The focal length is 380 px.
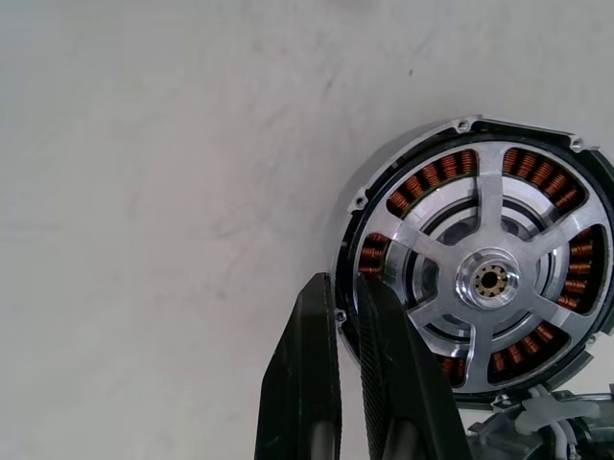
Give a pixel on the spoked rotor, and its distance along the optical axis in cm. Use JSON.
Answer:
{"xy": [490, 280], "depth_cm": 10.7}

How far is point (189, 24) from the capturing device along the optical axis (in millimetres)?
130

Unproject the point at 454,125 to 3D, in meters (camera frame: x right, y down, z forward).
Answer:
(0.044, -0.029, 0.107)

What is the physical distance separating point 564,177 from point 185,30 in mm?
131

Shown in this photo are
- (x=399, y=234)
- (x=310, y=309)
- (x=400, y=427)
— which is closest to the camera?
(x=400, y=427)

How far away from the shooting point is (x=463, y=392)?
4.44 inches

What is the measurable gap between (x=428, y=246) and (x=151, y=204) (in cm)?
9.0

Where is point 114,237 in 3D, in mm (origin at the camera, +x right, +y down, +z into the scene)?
(-62, 3, 125)

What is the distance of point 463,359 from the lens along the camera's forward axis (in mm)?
116

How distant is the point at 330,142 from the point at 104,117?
78mm

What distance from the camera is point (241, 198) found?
5.22 inches

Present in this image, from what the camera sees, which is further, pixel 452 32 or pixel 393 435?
pixel 452 32

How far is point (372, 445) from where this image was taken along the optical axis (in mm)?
69

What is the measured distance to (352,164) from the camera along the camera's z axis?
139 mm

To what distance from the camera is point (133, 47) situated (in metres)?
0.126

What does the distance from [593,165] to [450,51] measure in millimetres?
68

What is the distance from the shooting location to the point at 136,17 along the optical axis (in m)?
0.126

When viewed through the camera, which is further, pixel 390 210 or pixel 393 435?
pixel 390 210
